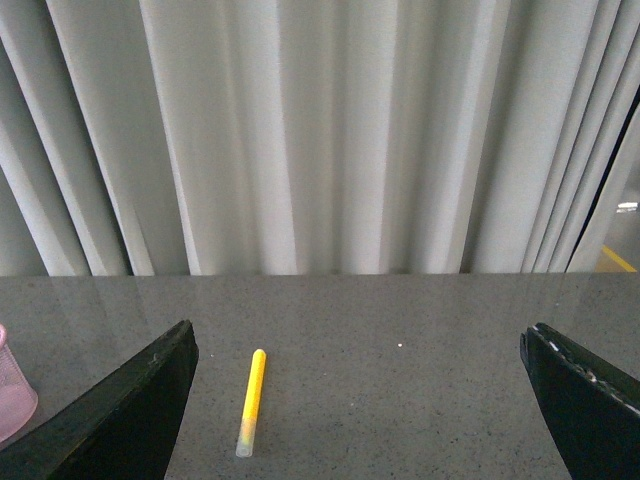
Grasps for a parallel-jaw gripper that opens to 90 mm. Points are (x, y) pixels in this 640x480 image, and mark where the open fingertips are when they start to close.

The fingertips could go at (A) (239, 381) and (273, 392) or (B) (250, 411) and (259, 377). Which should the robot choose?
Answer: A

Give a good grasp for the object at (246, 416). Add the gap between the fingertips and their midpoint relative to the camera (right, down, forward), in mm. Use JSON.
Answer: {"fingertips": [[239, 393], [271, 393]], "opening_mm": 36, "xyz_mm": [-74, 169, 452]}

